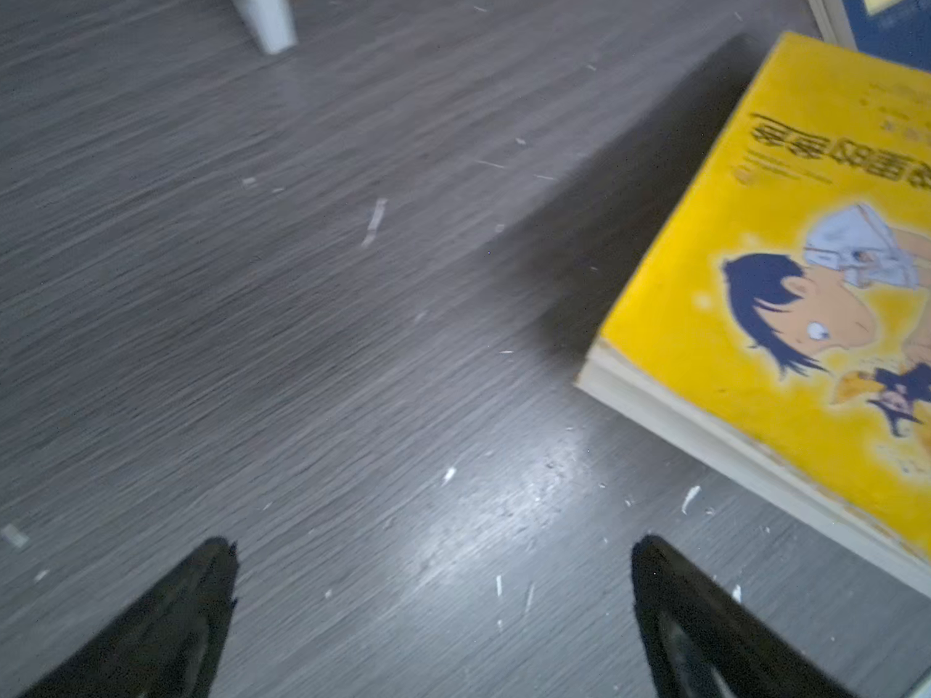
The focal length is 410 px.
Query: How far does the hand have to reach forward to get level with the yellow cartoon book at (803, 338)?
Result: around 2.7 in
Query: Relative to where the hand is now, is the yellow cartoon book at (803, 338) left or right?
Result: right
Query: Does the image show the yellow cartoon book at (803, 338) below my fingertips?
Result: no
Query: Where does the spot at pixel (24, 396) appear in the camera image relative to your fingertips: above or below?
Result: above
